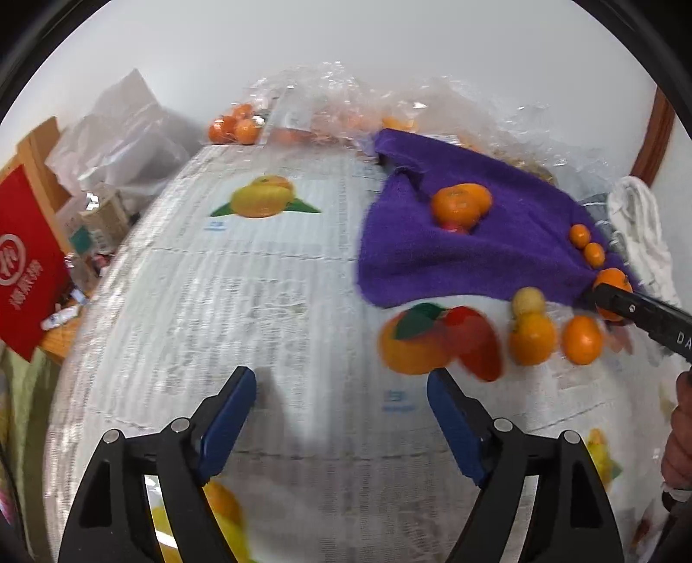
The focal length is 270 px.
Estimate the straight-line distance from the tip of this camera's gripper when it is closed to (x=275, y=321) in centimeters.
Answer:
4.3

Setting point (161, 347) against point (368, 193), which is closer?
point (161, 347)

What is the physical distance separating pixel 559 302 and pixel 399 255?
166 mm

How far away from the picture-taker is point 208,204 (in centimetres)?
19.5

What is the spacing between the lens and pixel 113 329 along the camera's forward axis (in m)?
0.12

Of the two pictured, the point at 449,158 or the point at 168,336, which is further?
the point at 449,158

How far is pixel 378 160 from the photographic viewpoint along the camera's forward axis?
0.835 ft

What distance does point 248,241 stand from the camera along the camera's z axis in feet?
0.57

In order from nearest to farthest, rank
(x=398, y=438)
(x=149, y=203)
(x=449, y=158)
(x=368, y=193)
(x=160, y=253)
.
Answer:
(x=398, y=438) < (x=160, y=253) < (x=368, y=193) < (x=449, y=158) < (x=149, y=203)

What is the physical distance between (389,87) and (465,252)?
315mm

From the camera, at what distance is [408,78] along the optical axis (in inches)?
10.99

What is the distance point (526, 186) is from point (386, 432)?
37.3cm

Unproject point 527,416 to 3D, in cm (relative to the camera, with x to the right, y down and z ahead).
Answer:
(10.9, 6.8, 11.8)

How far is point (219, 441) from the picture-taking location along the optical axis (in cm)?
7.0

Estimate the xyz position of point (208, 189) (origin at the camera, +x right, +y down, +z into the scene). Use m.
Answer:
(-0.124, -0.103, 0.209)

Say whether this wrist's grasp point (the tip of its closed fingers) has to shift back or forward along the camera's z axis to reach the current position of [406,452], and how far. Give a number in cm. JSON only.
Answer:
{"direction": "back", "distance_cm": 2.5}

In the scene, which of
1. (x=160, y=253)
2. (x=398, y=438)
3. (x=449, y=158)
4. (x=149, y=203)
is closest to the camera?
(x=398, y=438)

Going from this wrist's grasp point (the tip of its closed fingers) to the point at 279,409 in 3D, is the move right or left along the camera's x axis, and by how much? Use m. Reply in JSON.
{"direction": "left", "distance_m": 0.028}

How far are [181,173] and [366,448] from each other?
0.995 ft

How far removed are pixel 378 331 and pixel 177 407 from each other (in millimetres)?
113

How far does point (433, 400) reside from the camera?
0.10m

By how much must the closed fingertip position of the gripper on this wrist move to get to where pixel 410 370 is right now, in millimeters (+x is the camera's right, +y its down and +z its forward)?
(35, 1, 0)

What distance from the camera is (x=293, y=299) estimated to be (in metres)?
0.15

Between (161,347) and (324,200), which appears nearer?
(161,347)

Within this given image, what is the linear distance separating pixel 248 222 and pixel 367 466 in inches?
6.95

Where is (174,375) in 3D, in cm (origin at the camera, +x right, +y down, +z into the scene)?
(-8.4, 3.8, 11.1)

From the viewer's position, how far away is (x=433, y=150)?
269mm
